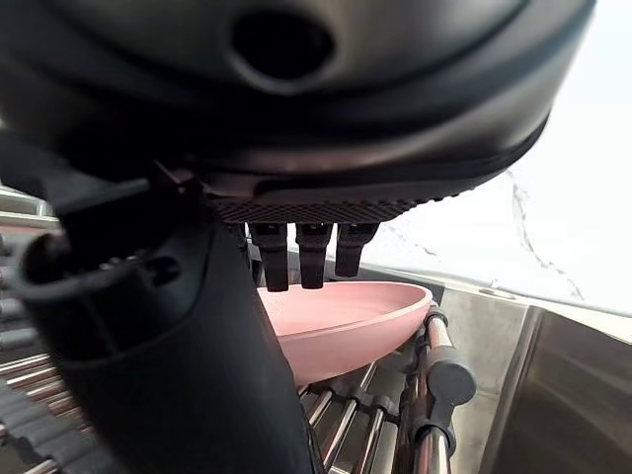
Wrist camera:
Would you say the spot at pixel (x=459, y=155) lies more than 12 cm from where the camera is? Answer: no
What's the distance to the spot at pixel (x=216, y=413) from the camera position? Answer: I'd say 5.3 cm.
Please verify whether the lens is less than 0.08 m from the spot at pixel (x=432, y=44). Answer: yes
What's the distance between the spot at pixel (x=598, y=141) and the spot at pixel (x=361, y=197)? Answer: Around 44.7 cm, point to point.
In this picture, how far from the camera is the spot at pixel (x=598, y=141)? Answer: About 34.9 cm from the camera.
